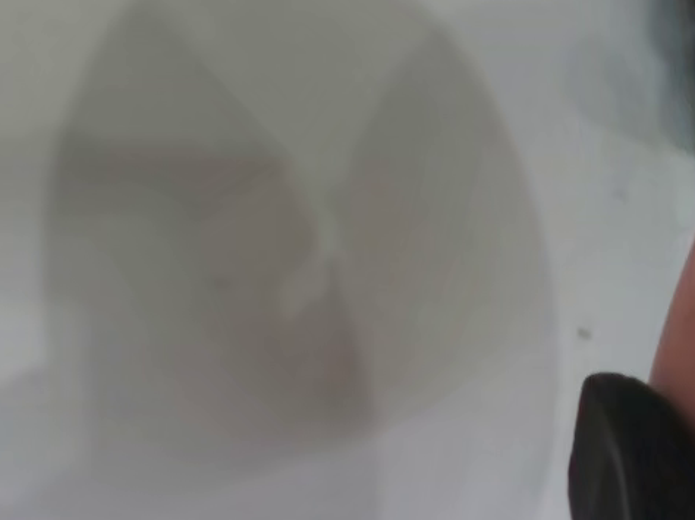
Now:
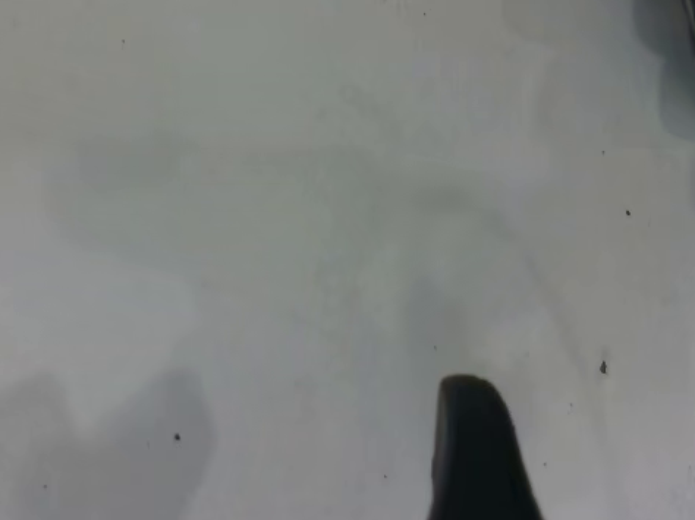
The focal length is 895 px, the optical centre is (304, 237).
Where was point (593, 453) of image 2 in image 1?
[564, 401]
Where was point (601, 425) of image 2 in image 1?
[574, 377]
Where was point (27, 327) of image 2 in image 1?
[90, 109]
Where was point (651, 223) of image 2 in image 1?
[634, 201]
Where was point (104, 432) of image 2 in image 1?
[148, 241]
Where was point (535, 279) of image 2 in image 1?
[536, 220]
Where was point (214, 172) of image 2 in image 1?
[279, 18]
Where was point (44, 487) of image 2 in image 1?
[86, 277]
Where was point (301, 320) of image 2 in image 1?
[336, 190]
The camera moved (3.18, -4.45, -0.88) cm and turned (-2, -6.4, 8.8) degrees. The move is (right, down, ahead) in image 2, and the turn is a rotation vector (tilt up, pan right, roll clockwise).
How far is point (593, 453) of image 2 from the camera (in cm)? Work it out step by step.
In image 1: (564, 401)
Lens distortion: small
With the camera's turn undone = (564, 401) rotated by (2, 6.4, -8.8) degrees = (695, 324)
Shift in y = 324 − 453 = -129 px
Pixels from centre = 324 − 237 = 87 px
Depth = (focal length × move down − pixels from centre × move ahead) / shift = (895 × (-4.45) − 87 × (-0.88)) / (-129) = (-3982.75 − (-76.56)) / (-129) = -3906.19 / (-129) = 30.3 cm
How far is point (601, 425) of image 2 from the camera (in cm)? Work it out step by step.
In image 1: (574, 377)
Lens distortion: small
With the camera's turn undone = (574, 377) rotated by (2, 6.4, -8.8) degrees = (703, 298)
Shift in y = 298 − 425 = -127 px
Pixels from centre = 298 − 237 = 61 px
Depth = (focal length × move down − pixels from centre × move ahead) / shift = (895 × (-4.45) − 61 × (-0.88)) / (-127) = (-3982.75 − (-53.68)) / (-127) = -3929.07 / (-127) = 30.9 cm
